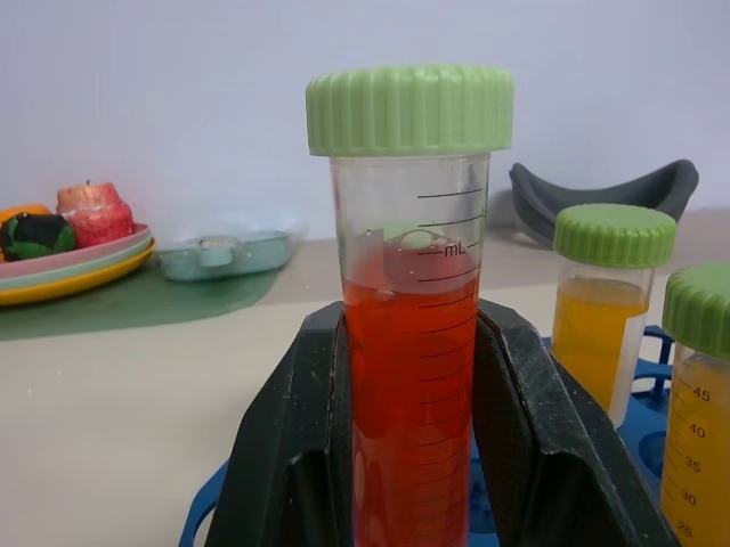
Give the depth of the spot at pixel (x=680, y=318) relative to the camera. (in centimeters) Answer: About 11.2 cm from the camera.
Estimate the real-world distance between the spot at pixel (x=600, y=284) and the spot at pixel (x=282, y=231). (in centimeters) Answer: approx 46.0 cm
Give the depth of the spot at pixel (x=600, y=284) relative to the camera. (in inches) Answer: Depth: 5.9 in.
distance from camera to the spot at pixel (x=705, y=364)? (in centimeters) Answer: That's 10.9 cm.
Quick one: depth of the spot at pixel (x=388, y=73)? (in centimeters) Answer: Its depth is about 6.4 cm.
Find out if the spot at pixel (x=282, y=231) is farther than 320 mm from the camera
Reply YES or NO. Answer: YES
